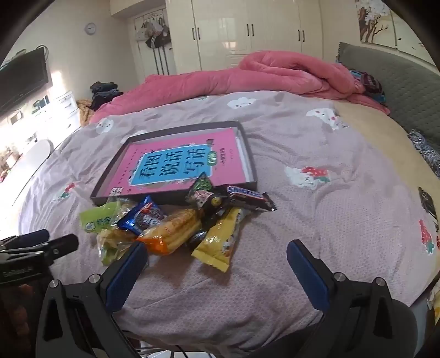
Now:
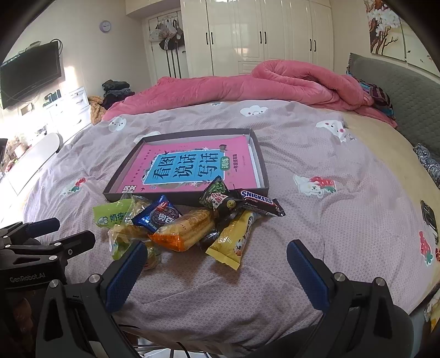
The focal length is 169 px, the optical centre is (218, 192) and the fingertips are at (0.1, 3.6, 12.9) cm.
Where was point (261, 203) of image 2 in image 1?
[250, 199]
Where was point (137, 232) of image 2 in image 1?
[124, 235]
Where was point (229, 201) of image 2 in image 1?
[214, 199]
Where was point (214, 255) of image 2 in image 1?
[201, 257]
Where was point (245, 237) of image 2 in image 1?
[234, 236]
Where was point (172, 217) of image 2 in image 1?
[158, 219]
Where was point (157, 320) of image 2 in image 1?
[151, 324]
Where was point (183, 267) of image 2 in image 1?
[171, 270]
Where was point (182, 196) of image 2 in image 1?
[168, 196]
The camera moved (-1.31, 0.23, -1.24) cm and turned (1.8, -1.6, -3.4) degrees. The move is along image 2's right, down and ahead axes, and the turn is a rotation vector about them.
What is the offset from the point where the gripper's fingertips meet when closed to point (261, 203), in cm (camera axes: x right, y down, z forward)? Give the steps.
In image 1: (250, 199)
Lens distortion: small
Corrected for the turn = (250, 199) rotated by (-1.8, 1.6, 3.4) degrees = (254, 206)
Parallax in x = 254 - 261 = -7 px, too small to triangulate
Depth: about 22.9 cm
Right of the camera: about 6.0 cm
Down from the camera: about 1.6 cm
From the fingertips = (right, down, depth) - fingertips = (6.0, 1.6, 22.9) - (0.1, 3.6, 12.9) = (5.9, -2.0, 10.0) cm
Is that point where the fingertips would close? no
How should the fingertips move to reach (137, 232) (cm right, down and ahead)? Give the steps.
In image 1: (124, 235)
Lens distortion: too large to triangulate
Depth: about 22.3 cm
Right of the camera: about -11.8 cm
Down from the camera: about 5.8 cm
From the fingertips = (right, down, depth) - fingertips = (-11.8, 5.8, 22.3) - (0.1, 3.6, 12.9) = (-11.9, 2.2, 9.4) cm
Is that point where the fingertips would close? no
